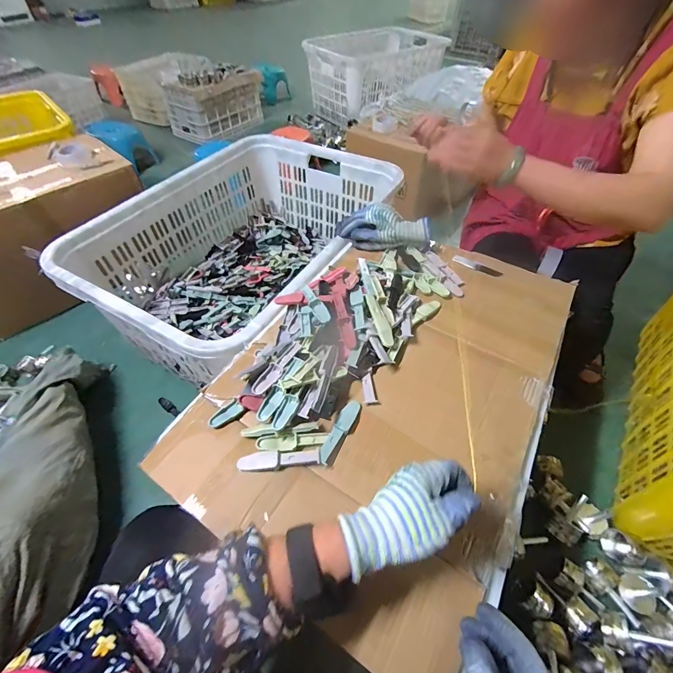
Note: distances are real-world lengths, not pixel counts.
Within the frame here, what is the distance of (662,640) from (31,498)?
3.835 feet

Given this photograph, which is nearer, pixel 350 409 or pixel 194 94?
pixel 350 409

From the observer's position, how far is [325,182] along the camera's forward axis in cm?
118.4

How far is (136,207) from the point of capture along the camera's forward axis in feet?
2.946

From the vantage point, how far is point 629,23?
0.572 meters

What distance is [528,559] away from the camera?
740mm

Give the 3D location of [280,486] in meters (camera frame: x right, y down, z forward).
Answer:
(-0.070, 0.188, 0.434)

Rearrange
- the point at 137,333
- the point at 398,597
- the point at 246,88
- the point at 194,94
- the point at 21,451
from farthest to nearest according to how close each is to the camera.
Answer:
the point at 246,88, the point at 194,94, the point at 137,333, the point at 21,451, the point at 398,597

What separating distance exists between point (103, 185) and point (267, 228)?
52.9cm

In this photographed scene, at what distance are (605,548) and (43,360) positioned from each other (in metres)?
1.522

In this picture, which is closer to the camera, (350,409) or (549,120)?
(350,409)

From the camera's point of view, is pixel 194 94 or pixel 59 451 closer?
pixel 59 451

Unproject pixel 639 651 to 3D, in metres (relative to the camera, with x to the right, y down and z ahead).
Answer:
(0.563, 0.583, 0.647)

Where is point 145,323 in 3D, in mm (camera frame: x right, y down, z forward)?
(-328, -22, 590)

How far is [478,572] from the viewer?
0.384 metres

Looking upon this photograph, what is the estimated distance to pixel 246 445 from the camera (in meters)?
0.465

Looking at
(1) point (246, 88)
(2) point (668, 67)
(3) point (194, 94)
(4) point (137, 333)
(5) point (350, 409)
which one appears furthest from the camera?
(1) point (246, 88)

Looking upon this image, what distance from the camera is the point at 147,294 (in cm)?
102.1

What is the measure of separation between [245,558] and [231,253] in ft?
3.506

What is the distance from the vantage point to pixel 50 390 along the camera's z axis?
81.8 centimetres

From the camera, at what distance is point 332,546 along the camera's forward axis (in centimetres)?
29.1

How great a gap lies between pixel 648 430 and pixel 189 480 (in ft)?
3.183

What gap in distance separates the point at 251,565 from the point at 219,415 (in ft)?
0.826
